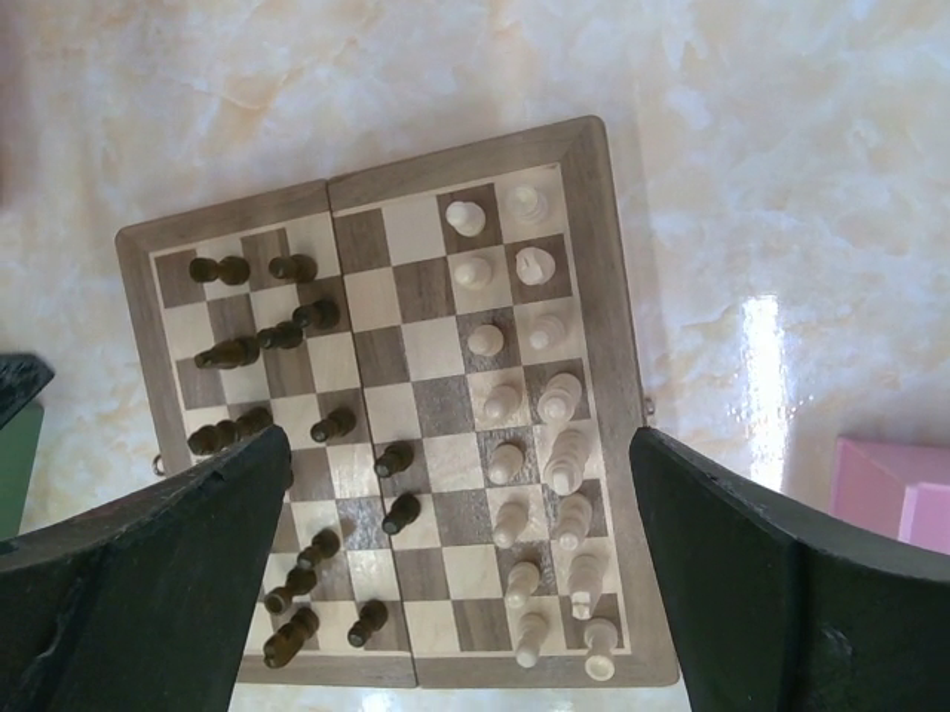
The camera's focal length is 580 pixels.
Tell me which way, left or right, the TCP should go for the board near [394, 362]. Looks like left.
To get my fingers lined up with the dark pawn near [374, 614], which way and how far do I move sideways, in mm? Looks like 52 mm left.
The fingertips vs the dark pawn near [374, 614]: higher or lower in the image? In the image, the fingertips appear higher than the dark pawn near [374, 614].
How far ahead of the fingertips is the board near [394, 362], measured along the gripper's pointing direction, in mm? Around 118 mm forward.
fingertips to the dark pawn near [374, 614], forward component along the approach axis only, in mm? About 19 mm, forward only.
